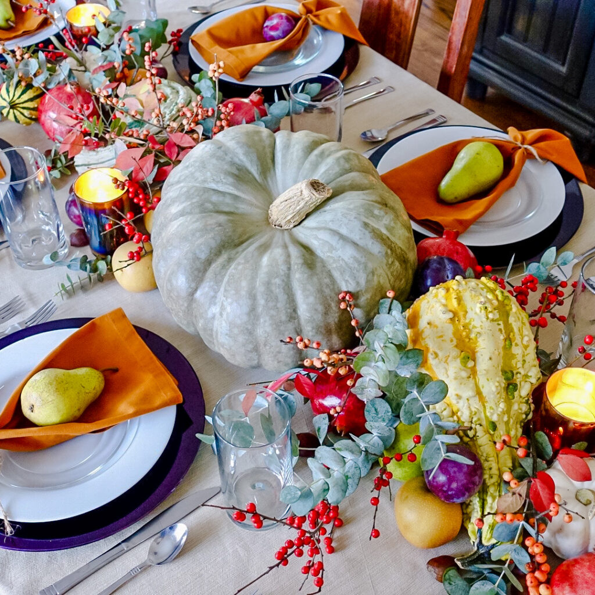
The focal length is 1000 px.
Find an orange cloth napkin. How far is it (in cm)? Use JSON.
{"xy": [470, 211], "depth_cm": 123.8}
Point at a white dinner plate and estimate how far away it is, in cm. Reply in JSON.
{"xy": [509, 208], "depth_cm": 126.5}
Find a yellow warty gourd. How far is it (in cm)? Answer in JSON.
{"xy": [479, 373], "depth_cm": 95.1}
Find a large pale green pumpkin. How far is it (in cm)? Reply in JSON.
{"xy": [269, 261], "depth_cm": 103.3}
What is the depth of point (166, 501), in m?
1.001
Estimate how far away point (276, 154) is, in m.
1.135
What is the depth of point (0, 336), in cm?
113.6
